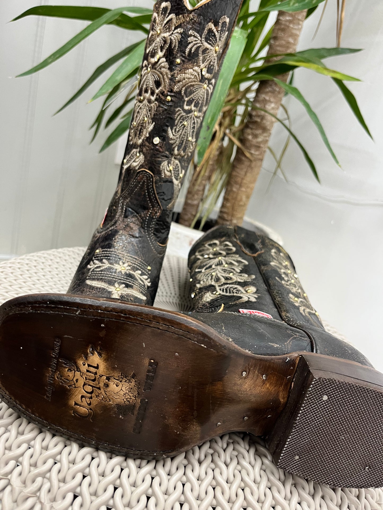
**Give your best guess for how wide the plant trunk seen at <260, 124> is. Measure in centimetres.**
~4.7 centimetres

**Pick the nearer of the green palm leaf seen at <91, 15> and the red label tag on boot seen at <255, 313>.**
the red label tag on boot

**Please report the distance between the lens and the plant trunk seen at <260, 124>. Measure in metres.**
~0.940 metres

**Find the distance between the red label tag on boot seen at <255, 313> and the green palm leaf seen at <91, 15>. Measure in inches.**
~21.7 inches

